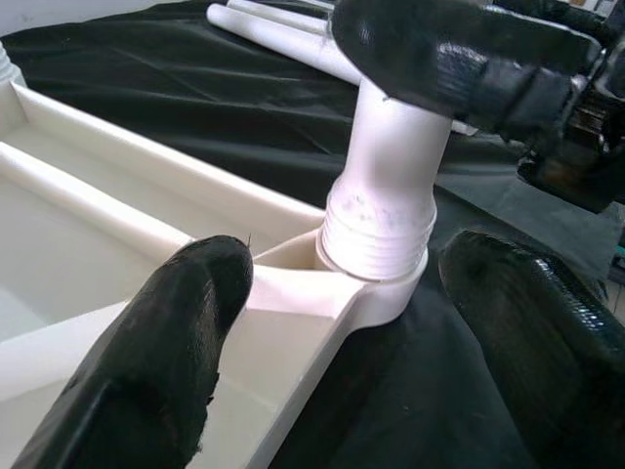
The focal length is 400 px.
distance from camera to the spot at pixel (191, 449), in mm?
69 mm

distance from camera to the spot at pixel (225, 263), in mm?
85 mm

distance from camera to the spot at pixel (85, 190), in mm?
275 mm

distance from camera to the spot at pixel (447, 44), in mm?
70 mm

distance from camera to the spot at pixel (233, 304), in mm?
89 mm

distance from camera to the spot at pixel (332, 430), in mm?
219 mm

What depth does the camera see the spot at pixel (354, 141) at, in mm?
199 mm

